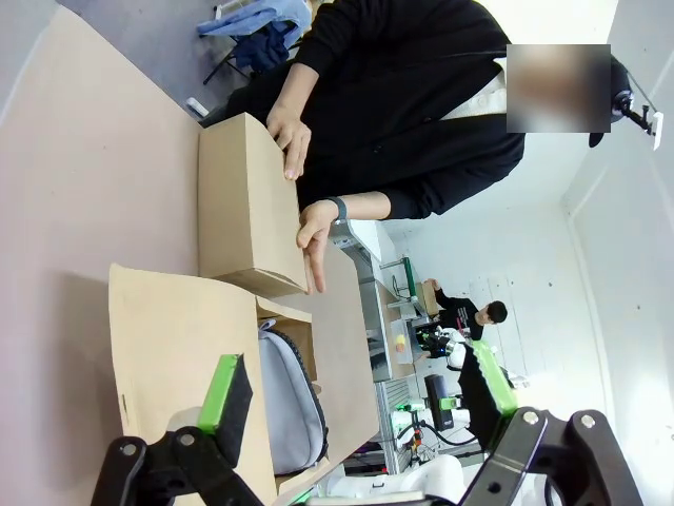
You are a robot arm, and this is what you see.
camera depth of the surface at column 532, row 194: 355.2cm
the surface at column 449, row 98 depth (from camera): 66.7cm
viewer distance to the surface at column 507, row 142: 71.4cm
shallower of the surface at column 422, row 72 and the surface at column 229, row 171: the surface at column 229, row 171
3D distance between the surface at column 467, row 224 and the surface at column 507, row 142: 329.1cm
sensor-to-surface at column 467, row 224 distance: 384.3cm
